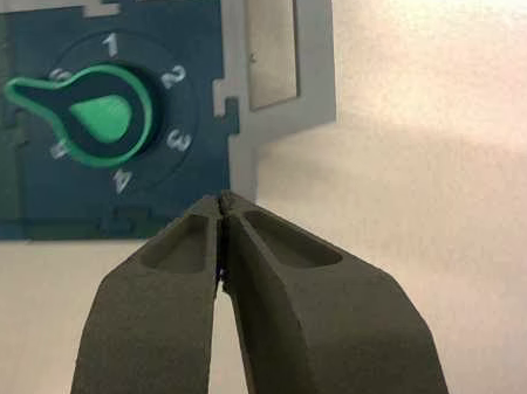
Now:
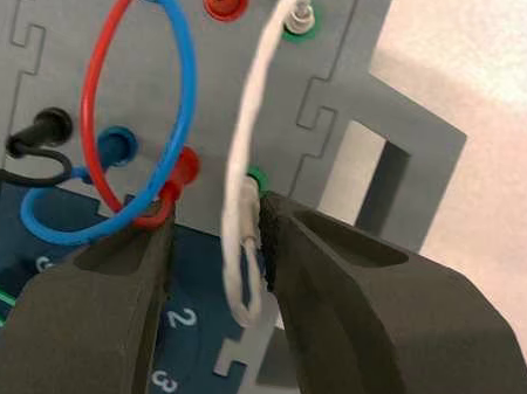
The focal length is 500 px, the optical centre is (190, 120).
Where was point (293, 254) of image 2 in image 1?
on the gripper
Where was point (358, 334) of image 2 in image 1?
on the gripper
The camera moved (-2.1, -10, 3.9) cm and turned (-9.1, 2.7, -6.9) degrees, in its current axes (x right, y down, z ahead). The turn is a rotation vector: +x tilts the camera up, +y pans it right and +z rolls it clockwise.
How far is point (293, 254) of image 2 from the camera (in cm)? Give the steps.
Same point in image 1: it moves with the camera, so can't triangulate
Estimated depth: about 11.1 cm
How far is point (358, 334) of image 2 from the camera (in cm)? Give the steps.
Same point in image 1: it moves with the camera, so can't triangulate
Estimated depth: about 8.1 cm
